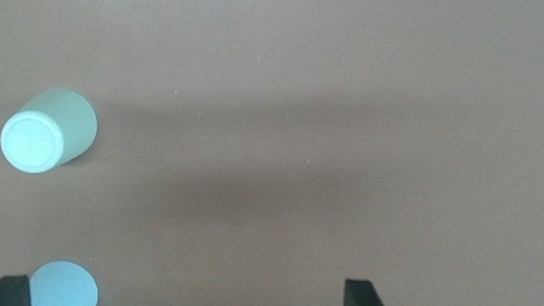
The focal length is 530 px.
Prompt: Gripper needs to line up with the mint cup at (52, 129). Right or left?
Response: left

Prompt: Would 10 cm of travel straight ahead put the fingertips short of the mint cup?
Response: Yes

